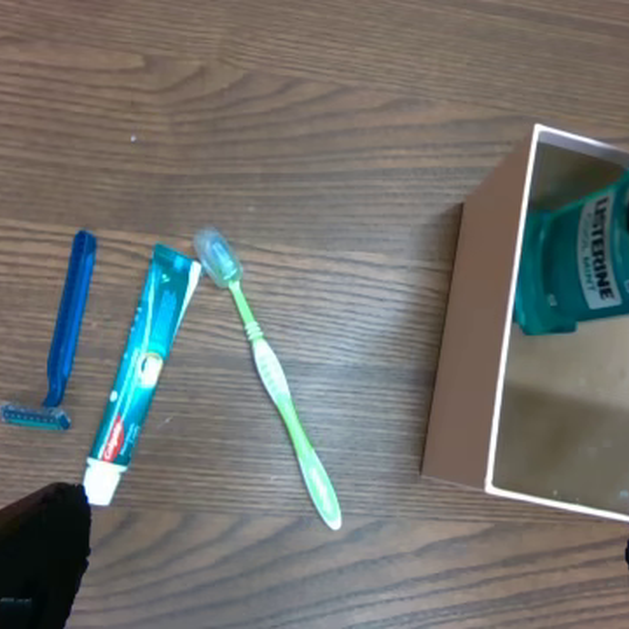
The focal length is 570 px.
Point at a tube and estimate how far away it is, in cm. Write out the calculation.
Pixel: (173, 269)
Endpoints: (100, 504), (179, 253)
Span in the image = sqrt((179 - 100)**2 + (504 - 253)**2) = 263 px
Actual span ~ 14.3 cm
Distance = focal length * actual span / span in the image = 570 * 14.3 / 263 = 31.0 cm
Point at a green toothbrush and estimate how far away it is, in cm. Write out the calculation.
Pixel: (221, 262)
Endpoints: (204, 229), (340, 520)
Span in the image = sqrt((340 - 204)**2 + (520 - 229)**2) = 321 px
Actual span ~ 18.4 cm
Distance = focal length * actual span / span in the image = 570 * 18.4 / 321 = 32.7 cm
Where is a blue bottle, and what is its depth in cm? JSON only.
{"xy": [593, 273], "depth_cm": 28.1}
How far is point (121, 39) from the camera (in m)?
0.37
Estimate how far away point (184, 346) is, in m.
0.33
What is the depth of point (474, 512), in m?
0.35
